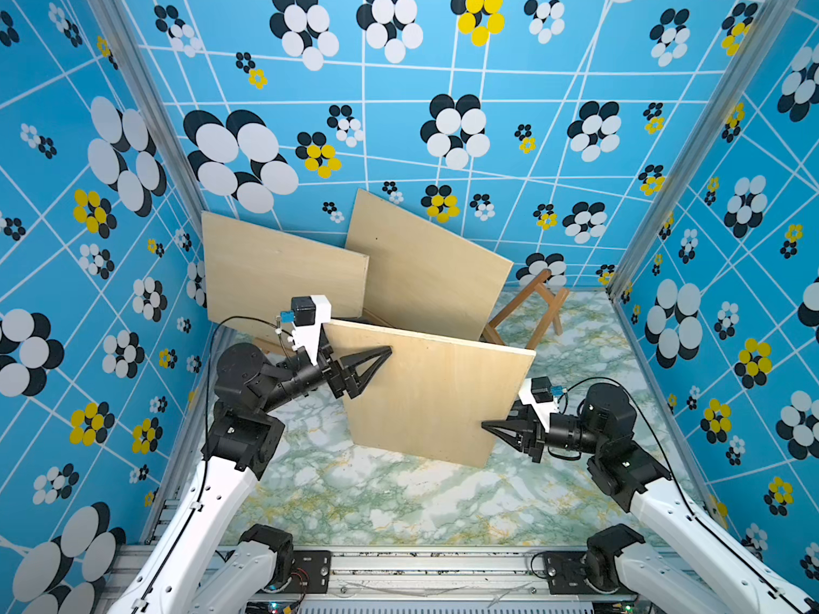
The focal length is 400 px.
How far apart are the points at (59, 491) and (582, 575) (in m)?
0.922
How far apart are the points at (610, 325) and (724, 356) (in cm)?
30.9
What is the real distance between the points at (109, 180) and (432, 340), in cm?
69.0
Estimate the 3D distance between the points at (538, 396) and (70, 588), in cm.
83.3
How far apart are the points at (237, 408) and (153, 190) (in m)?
0.635
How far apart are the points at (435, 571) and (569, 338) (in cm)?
69.0
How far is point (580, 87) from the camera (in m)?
0.837
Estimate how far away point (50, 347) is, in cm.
62.4
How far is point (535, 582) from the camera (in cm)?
74.2
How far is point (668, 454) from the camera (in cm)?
90.0
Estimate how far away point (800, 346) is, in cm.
69.0
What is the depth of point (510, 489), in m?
0.855
